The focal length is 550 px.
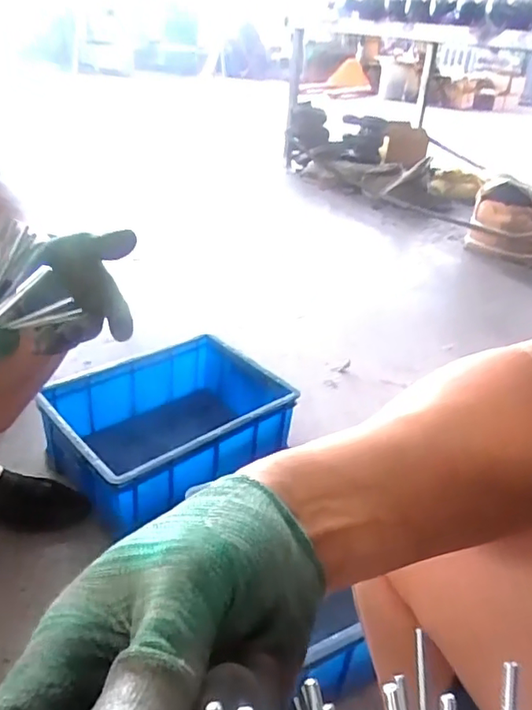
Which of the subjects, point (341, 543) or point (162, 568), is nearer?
point (162, 568)

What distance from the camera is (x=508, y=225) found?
219.4 centimetres

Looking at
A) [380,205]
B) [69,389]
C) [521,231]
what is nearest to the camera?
[69,389]

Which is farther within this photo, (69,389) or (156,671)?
(69,389)

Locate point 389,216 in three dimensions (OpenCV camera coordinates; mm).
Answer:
(615, -694, 2768)

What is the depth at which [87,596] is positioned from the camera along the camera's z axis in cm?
19.1

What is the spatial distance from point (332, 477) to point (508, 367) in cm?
14.3

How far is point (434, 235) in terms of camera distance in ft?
8.24

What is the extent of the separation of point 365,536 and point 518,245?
7.624 ft

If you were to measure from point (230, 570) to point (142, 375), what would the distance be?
3.213 ft

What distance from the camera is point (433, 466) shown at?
0.927 ft

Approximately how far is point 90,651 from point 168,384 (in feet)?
3.29

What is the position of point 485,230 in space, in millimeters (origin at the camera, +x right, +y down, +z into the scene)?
(867, -493, 2192)

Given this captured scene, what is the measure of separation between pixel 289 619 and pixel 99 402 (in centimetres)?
95.8

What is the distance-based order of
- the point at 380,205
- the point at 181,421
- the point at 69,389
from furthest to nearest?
the point at 380,205, the point at 181,421, the point at 69,389

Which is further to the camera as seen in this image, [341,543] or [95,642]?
[341,543]

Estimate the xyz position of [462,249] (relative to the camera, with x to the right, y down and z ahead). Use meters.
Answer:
(0.792, -0.427, 2.235)

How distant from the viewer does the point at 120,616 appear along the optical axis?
0.613 feet

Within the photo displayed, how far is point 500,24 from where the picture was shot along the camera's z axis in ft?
6.64

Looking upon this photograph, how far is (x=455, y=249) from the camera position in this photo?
2.32 metres

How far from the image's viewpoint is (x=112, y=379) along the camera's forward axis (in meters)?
1.10

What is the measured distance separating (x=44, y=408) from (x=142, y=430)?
0.836 feet

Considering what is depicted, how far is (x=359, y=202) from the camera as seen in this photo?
2.82 m
